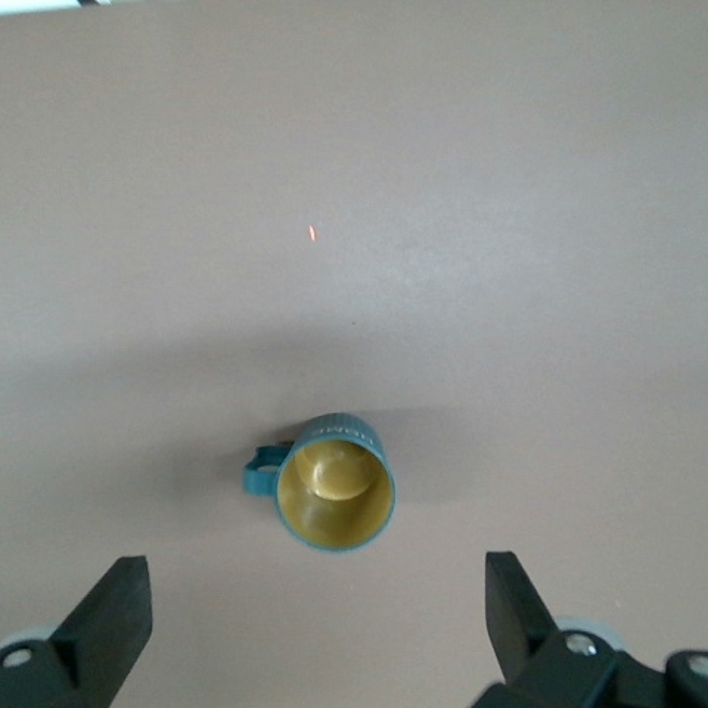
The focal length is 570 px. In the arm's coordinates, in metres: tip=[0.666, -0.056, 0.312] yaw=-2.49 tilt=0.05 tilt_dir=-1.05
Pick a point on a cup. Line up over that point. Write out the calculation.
Cup: at (331, 483)
Where the gripper would land: (337, 401)
Gap right in the picture ~ -0.006 m
Gap up in the picture ~ -0.066 m
Picture right, in the arm's axes = (cos(yaw), sin(yaw)) = (cos(-2.49), sin(-2.49)) = (-0.795, -0.606)
Picture up, in the arm's axes = (-sin(yaw), cos(yaw)) = (0.606, -0.795)
Move = gap right * picture right + gap up * picture up = -0.006 * (-0.795, -0.606) + (-0.066) * (0.606, -0.795) = (-0.035, 0.056) m
Target = tip + move = (0.666, -0.056) + (-0.035, 0.056) = (0.631, 0.000) m
Distance to move = sqrt((-0.035)**2 + 0.056**2) = 0.066 m
Lined up before the move (within 0.02 m)? 0.066 >= 0.02, so no
